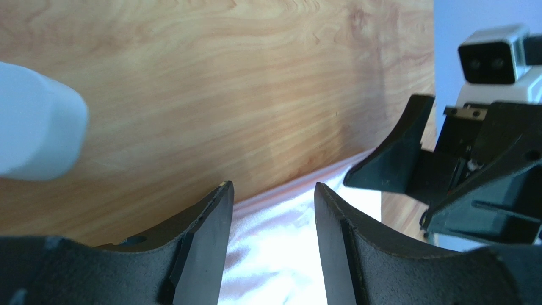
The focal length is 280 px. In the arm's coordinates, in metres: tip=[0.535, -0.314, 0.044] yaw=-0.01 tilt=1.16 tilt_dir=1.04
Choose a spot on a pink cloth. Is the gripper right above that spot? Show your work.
Pink cloth: pixel (272, 275)
Going straight down, the gripper lands at: (243, 187)
Offset right in the picture ≈ 0.031 m
Offset up in the picture ≈ -0.063 m
Picture right, in the arm's axes = (cos(yaw), sin(yaw)) = (cos(-0.01), sin(-0.01)) = (1.000, -0.010)
Picture up, in the arm's axes = (-sin(yaw), cos(yaw)) = (0.010, 1.000)
Move = offset right * picture right + offset up * picture up = 0.031 * (1.000, -0.010) + (-0.063) * (0.010, 1.000) = (0.030, -0.063) m
Goal = tip + move = (0.535, -0.314) + (0.030, -0.063) = (0.565, -0.377) m
Length of the move = sqrt(0.030^2 + (-0.063)^2) = 0.070 m
Lined up (within 0.02 m)? 0.070 >= 0.02, so no
